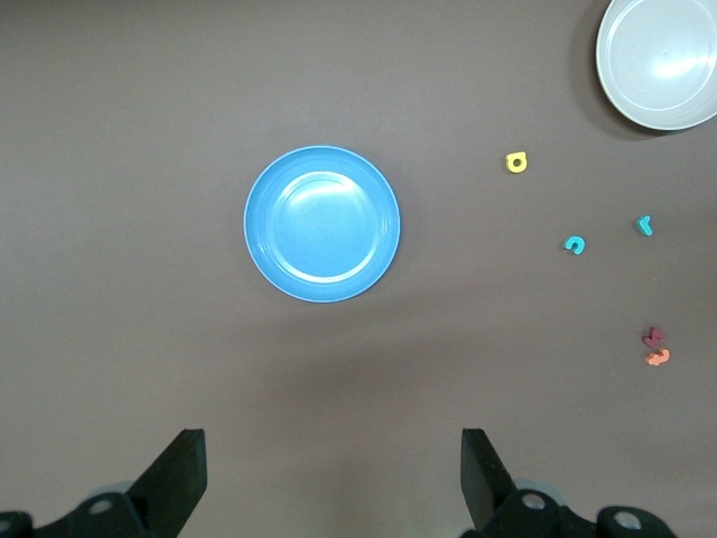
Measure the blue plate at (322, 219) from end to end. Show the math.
True span ~ 19.7 cm
Opposite edges: (322, 146), (322, 302)
Span in pixels = 302 - 146 = 156 px
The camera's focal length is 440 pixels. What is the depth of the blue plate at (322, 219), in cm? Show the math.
Distance = focal length * true span / span in pixels = 440 * 19.7 / 156 = 55.6 cm
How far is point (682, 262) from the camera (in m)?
0.59
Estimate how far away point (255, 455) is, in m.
0.62
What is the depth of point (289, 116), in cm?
54.9
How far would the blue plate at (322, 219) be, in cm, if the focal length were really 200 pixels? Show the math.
Distance = focal length * true span / span in pixels = 200 * 19.7 / 156 = 25.3 cm
